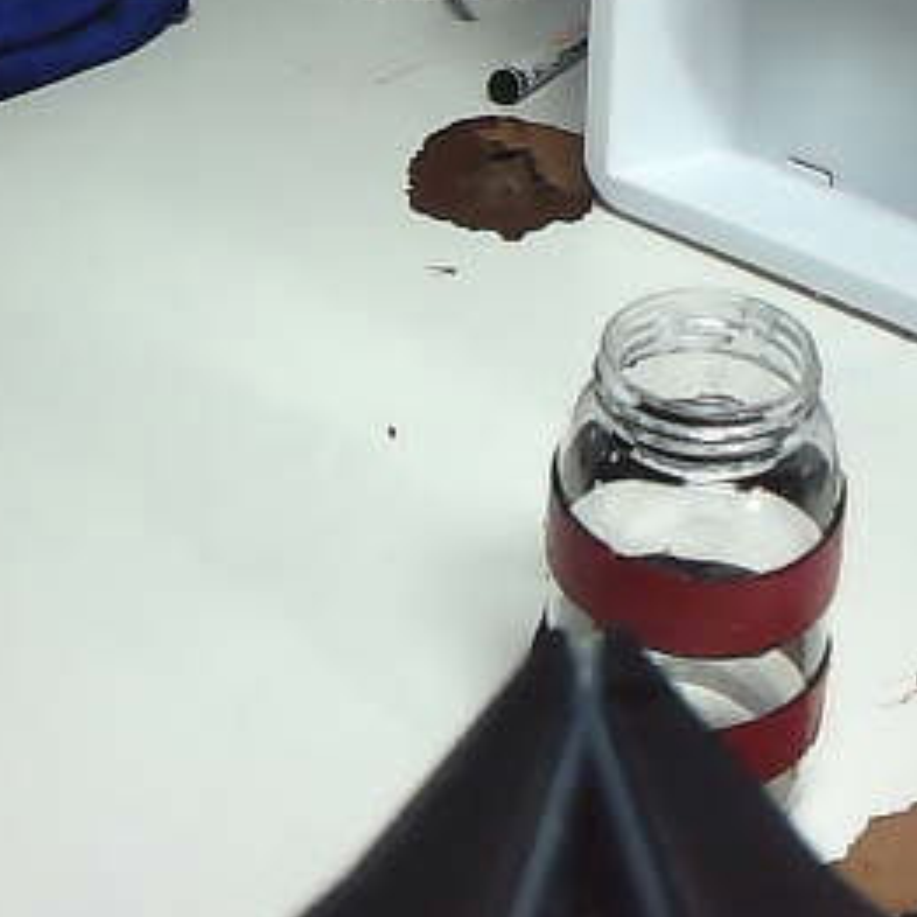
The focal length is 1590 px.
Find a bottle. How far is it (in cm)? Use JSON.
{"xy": [694, 526], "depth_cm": 31.6}
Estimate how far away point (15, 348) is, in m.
0.550
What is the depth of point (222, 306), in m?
0.572
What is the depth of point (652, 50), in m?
0.604
